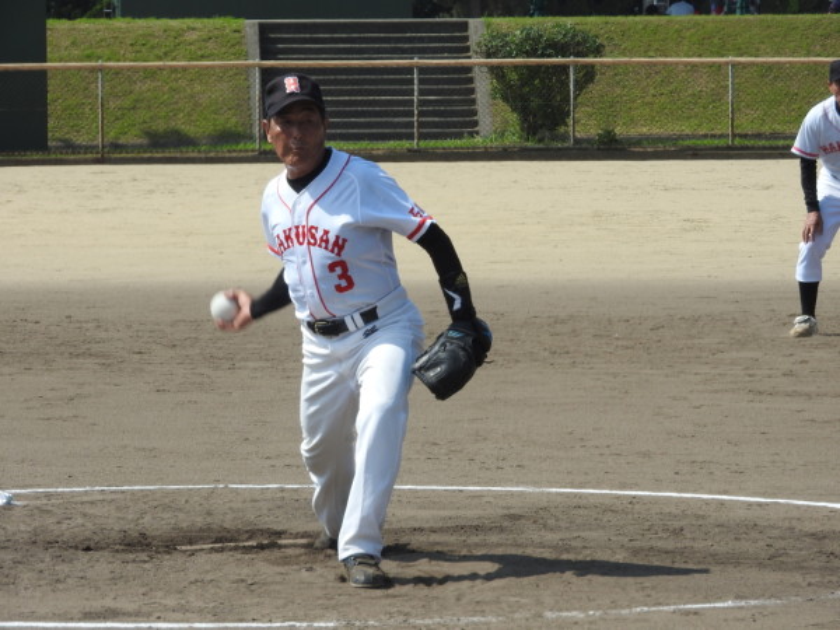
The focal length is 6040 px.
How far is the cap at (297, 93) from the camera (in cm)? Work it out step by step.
Edges: (262, 99), (323, 99)
True size ≈ 18.0 cm
Size in pixels = 323 − 262 = 61 px
Distance = focal length × true size / size in pixels = 6040 × 18.0 / 61 = 1782.3 cm
